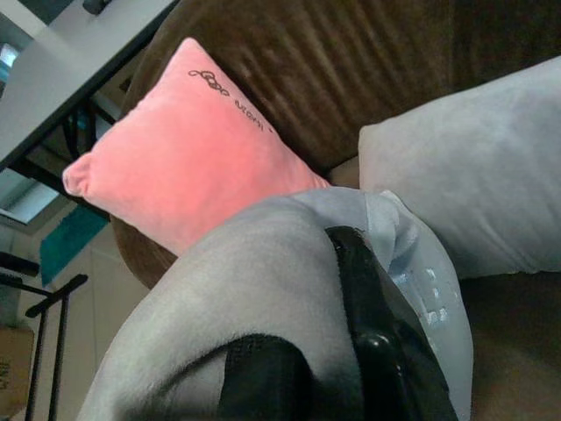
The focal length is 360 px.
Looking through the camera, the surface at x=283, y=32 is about 22 in away.
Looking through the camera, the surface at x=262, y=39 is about 22 in away.
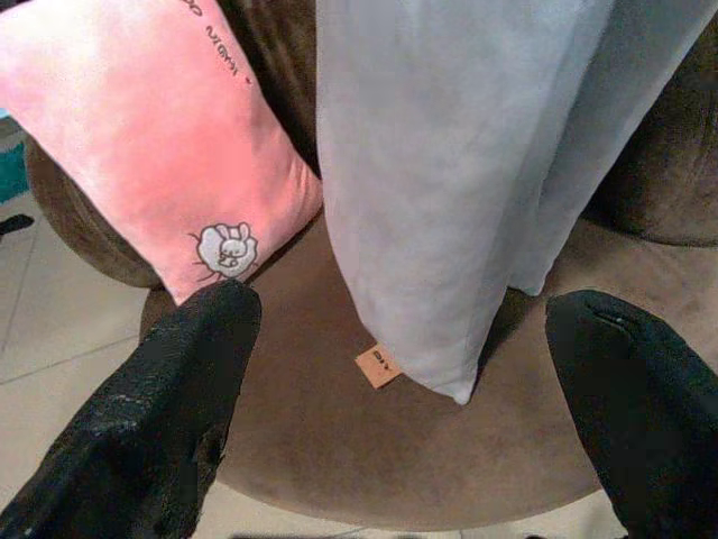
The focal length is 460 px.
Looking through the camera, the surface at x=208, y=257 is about 22 in away.
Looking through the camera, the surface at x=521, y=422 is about 18 in away.
